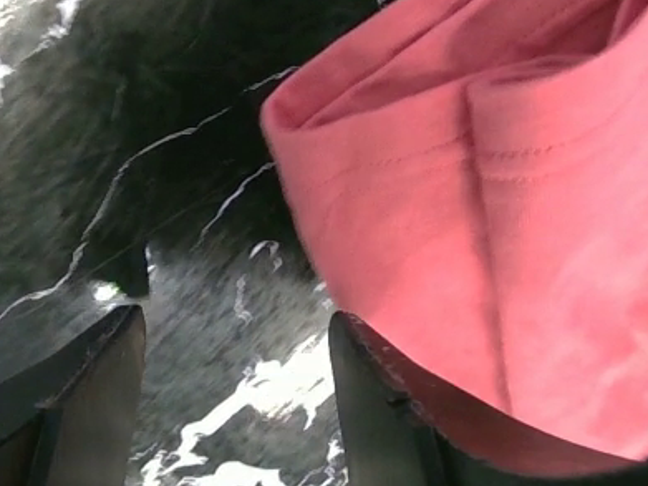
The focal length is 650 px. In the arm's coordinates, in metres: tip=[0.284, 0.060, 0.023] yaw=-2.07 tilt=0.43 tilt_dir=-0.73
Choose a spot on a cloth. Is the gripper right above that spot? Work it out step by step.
Cloth: pixel (524, 161)
Spot straight below the gripper: (231, 301)
Offset right in the image: about 0.057 m
Offset up in the image: about 0.042 m
Image right, in the arm's axes = (cos(yaw), sin(yaw)) = (cos(-2.07), sin(-2.07)) = (-0.479, -0.878)
Image up, in the arm's axes = (-sin(yaw), cos(yaw)) = (0.878, -0.479)
Move = offset right * image right + offset up * image up = 0.057 * (-0.479, -0.878) + 0.042 * (0.878, -0.479) = (0.010, -0.070) m
Goal = tip + move = (0.284, 0.060) + (0.010, -0.070) = (0.294, -0.010) m
Distance to move = sqrt(0.010^2 + (-0.070)^2) = 0.071 m
Lined up (within 0.02 m)? 0.071 >= 0.02, so no
